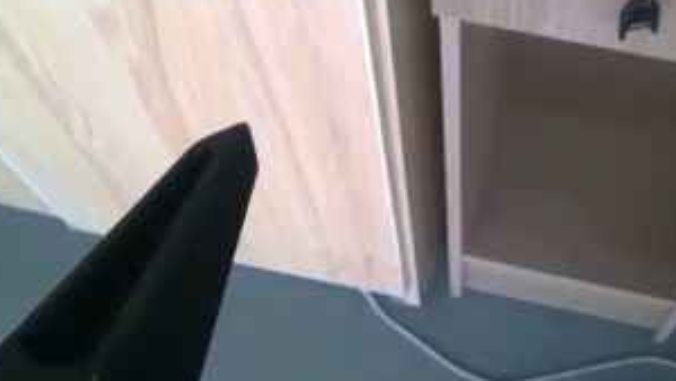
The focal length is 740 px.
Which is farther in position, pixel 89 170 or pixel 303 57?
pixel 89 170

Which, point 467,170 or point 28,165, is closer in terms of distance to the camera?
point 467,170

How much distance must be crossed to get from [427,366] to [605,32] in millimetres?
588

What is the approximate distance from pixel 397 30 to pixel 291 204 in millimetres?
280

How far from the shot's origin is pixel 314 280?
1011 millimetres

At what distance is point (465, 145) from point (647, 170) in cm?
33.7

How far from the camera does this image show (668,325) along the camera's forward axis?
853 mm

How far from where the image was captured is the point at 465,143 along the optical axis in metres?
0.671

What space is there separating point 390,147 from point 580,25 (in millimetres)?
217

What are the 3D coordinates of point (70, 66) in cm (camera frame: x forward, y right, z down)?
(63.9, -21.1, -10.1)

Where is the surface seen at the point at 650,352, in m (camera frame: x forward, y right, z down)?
(0.896, 0.396, 0.208)

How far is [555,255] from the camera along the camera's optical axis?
84.1 cm

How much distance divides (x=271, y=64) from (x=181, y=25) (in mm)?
67

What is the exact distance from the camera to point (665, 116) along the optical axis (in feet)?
2.995

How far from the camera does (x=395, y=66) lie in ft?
1.761

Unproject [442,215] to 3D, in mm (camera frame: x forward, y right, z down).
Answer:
(899, 129, 30)

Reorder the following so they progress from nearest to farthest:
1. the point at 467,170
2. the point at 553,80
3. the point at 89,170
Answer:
the point at 467,170 < the point at 89,170 < the point at 553,80

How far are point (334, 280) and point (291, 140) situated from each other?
30.5 centimetres

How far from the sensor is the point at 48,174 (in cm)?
86.0

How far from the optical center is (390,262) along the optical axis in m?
0.810

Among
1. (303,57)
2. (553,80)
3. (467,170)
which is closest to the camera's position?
(303,57)

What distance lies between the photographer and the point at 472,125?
677 mm
